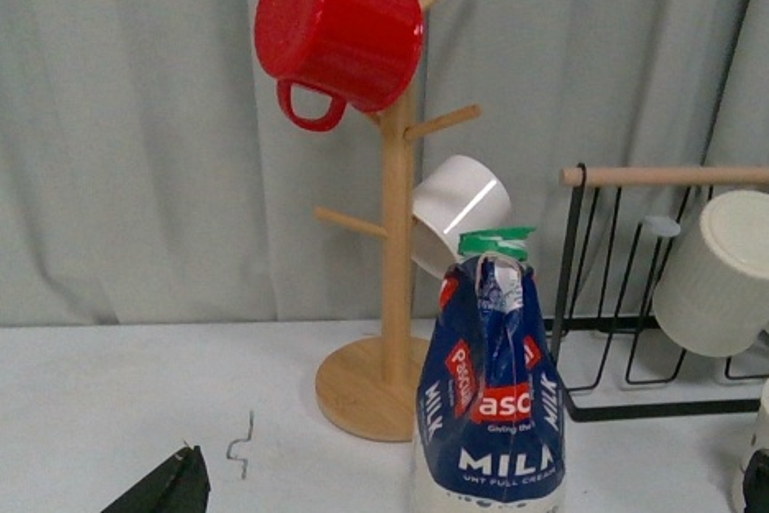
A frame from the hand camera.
[request] State the distance between the gripper fingertips and the milk at <487, 456>. I need it in cm. Digits only.
[reply] 17.8
